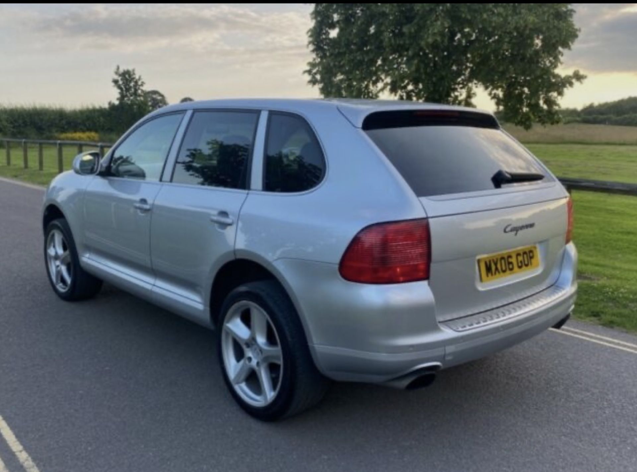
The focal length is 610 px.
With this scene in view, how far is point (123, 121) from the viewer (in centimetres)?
4175

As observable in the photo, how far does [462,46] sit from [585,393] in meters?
15.5

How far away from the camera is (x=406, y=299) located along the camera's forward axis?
2816 millimetres

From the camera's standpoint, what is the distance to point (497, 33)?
16.9 metres

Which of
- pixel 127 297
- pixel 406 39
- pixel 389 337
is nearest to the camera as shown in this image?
pixel 389 337

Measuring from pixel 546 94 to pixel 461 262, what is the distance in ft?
58.4

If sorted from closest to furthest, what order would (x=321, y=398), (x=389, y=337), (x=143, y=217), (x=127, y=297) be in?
(x=389, y=337), (x=321, y=398), (x=143, y=217), (x=127, y=297)

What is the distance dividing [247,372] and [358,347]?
91cm

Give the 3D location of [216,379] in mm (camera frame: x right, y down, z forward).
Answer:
(-653, 916, 3922)

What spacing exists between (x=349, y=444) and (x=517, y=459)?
32.8 inches

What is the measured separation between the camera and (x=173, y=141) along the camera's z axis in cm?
423

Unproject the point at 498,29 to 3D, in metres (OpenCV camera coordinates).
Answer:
(4.85, -5.59, 16.59)

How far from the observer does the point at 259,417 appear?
337cm

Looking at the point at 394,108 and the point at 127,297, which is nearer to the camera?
the point at 394,108

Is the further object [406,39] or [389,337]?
[406,39]

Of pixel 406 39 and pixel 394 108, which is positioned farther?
pixel 406 39

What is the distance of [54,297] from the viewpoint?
558cm

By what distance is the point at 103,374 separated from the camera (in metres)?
3.93

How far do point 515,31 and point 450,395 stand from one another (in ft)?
50.6

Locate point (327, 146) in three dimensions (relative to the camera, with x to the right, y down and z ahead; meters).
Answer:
(0.05, -0.47, 3.19)

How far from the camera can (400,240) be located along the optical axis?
2822 millimetres

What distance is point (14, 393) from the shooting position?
367 centimetres

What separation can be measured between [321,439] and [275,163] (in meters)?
1.51
